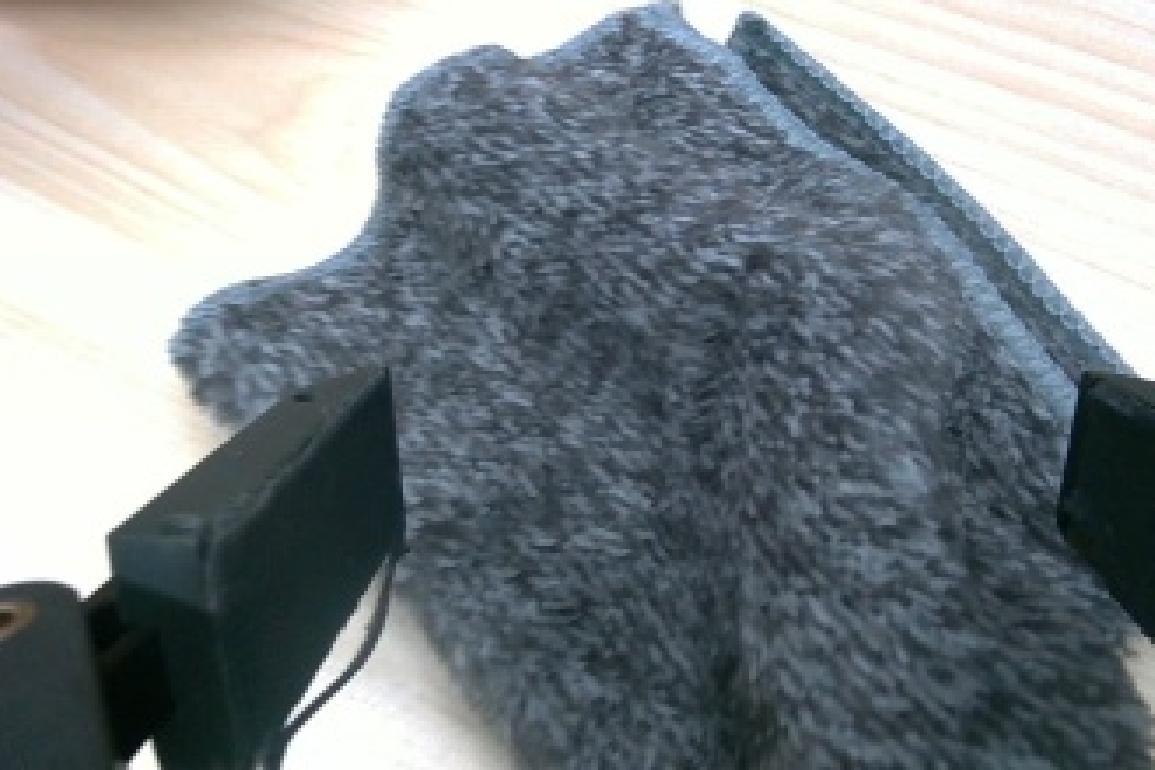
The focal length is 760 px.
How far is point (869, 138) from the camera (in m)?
0.149
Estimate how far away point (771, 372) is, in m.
0.111
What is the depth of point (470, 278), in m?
0.135
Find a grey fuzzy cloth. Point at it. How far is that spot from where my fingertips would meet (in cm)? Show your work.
Where the fingertips would meet: at (720, 393), depth ≈ 11.2 cm
Grey fuzzy cloth: at (736, 355), depth ≈ 11.5 cm
Forward = object depth - fingertip depth = 11.5 - 11.2 = 0.3 cm
Right of the fingertips ≈ 0.3 cm
Down from the fingertips ≈ -0.6 cm
Straight-line distance = √(forward² + right² + down²) = √(0.3² + 0.3² + (-0.6)²) = 0.7 cm
